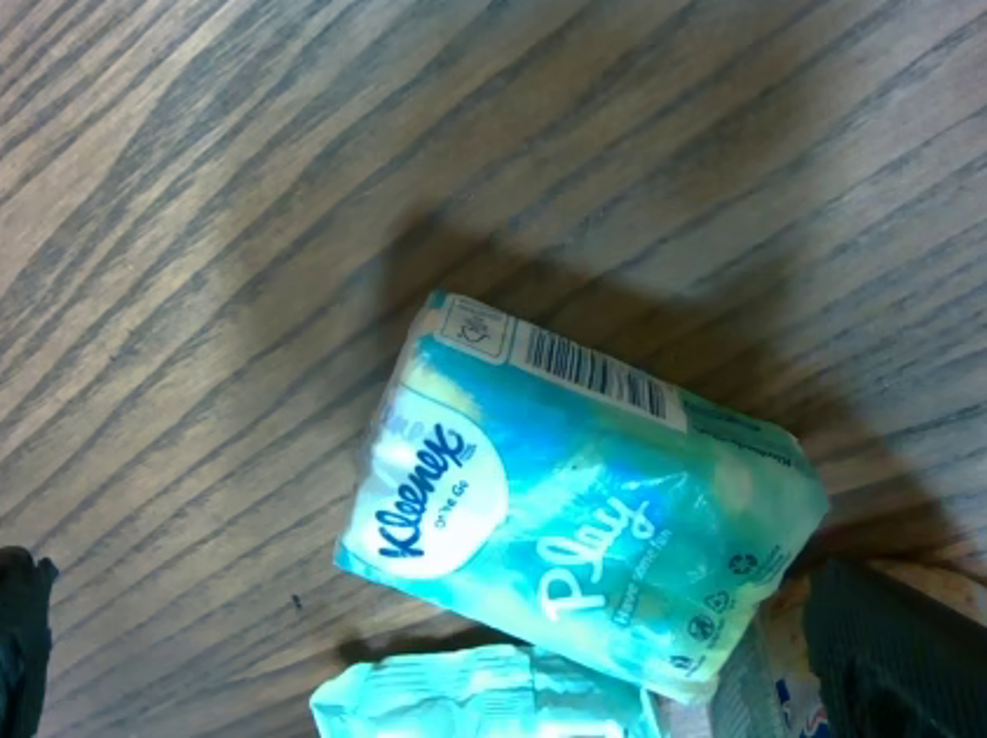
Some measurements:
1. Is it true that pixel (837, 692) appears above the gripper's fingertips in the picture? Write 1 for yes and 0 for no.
0
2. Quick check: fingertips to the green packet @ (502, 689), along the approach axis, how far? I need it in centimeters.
5.7cm
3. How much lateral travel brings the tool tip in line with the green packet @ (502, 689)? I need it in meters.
0.013m right
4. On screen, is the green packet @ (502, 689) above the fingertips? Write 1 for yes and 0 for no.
0
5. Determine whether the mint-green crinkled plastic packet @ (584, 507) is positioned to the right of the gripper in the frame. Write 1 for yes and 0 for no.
1
